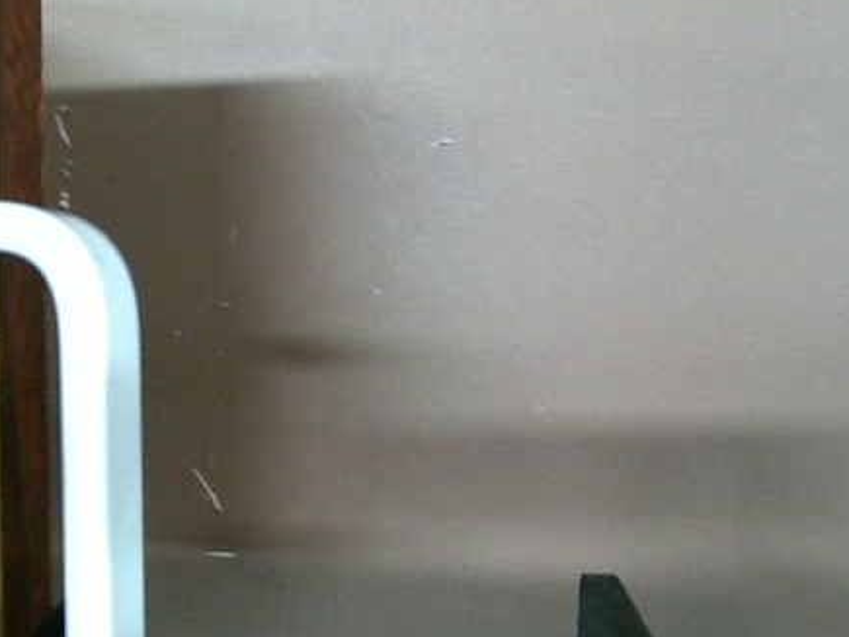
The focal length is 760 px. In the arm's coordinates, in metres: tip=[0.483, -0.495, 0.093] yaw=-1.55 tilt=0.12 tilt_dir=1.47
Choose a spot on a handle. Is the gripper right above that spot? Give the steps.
Handle: pixel (96, 452)
Where the gripper would land: (413, 461)
Gap right in the picture ≈ -0.029 m
Gap up in the picture ≈ 0.045 m
Picture right, in the arm's axes = (cos(yaw), sin(yaw)) = (cos(-1.55), sin(-1.55)) = (0.021, -1.000)
Picture up, in the arm's axes = (-sin(yaw), cos(yaw)) = (1.000, 0.021)
Move = gap right × picture right + gap up × picture up = -0.029 × (0.021, -1.000) + 0.045 × (1.000, 0.021) = (0.044, 0.030) m
Target = tip + move = (0.483, -0.495) + (0.044, 0.030) = (0.527, -0.465) m
Length of the move = √(0.044² + 0.030²) = 0.053 m
Lined up (within 0.02 m)? 0.053 ≥ 0.02, so no
